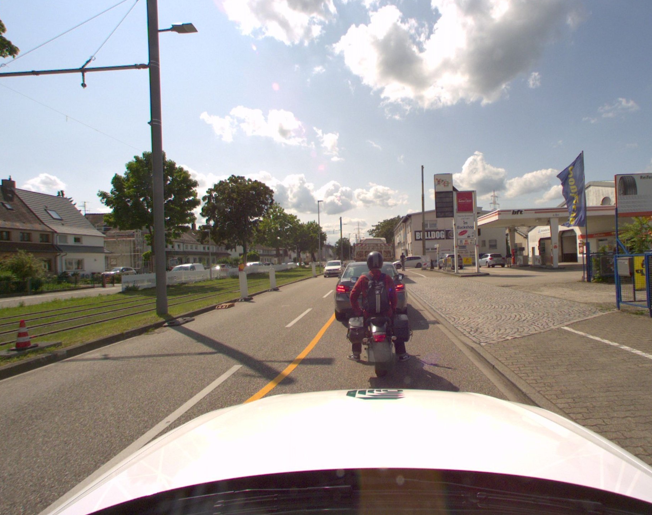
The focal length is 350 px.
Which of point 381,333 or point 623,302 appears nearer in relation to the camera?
point 381,333

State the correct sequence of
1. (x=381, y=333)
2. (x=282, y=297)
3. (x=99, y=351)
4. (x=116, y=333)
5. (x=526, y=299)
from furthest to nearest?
(x=282, y=297) → (x=526, y=299) → (x=116, y=333) → (x=99, y=351) → (x=381, y=333)

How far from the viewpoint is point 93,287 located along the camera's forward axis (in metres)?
31.5

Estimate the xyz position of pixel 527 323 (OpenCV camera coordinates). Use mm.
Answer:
(4271, 1377, 6820)

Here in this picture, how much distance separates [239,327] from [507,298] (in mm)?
8058

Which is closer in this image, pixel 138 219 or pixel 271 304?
pixel 271 304

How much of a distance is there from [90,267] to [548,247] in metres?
49.6

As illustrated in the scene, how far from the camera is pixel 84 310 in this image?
14329 millimetres

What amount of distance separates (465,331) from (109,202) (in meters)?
25.7

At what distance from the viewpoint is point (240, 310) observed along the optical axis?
1209cm

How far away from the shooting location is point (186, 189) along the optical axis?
88.3 ft

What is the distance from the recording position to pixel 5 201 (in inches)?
1543

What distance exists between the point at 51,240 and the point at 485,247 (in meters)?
58.0

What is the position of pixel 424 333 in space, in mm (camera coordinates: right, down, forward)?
(2014, 1504, 6757)

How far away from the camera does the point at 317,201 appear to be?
42341 mm

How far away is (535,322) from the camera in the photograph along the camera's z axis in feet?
22.4

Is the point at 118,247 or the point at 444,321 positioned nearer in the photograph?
the point at 444,321

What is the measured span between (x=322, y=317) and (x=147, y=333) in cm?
419

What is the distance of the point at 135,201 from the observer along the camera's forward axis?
24.6 m

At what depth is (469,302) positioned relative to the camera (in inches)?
408

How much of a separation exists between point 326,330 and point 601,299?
814cm

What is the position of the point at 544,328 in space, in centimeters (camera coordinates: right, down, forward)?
(422, 136, 615)

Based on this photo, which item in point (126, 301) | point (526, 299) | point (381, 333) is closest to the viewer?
point (381, 333)
